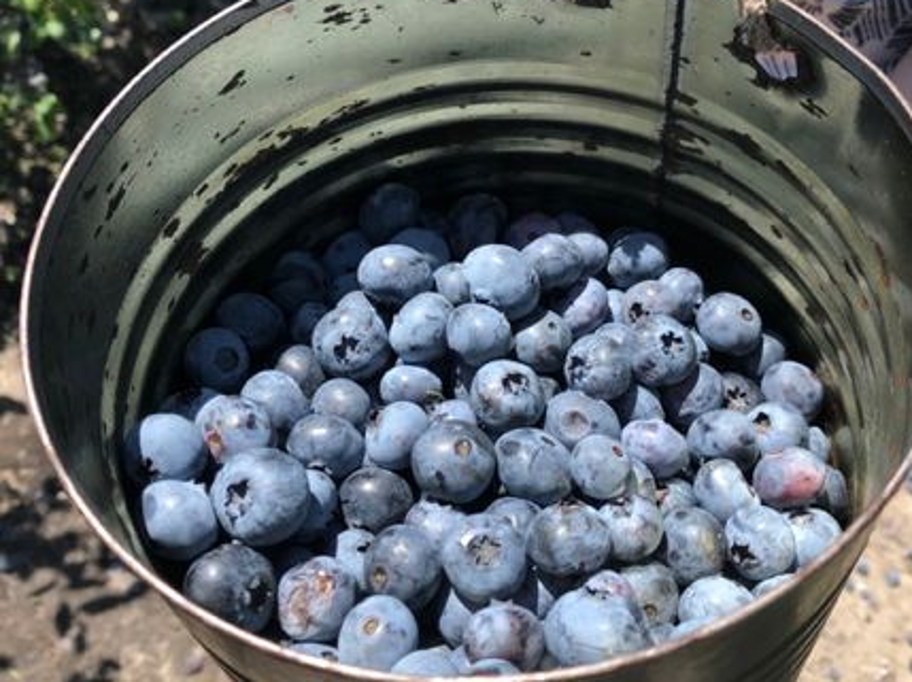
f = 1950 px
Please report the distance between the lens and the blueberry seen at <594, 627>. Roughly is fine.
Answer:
334 mm
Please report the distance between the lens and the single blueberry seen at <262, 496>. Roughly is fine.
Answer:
354 mm
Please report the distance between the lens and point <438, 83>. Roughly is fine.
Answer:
398 mm
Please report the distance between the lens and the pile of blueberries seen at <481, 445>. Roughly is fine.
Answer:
371 mm
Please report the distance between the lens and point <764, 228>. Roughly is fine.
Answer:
394 mm
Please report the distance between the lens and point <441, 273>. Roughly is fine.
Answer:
400 mm
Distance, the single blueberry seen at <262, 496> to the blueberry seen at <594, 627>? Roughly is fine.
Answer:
66 mm
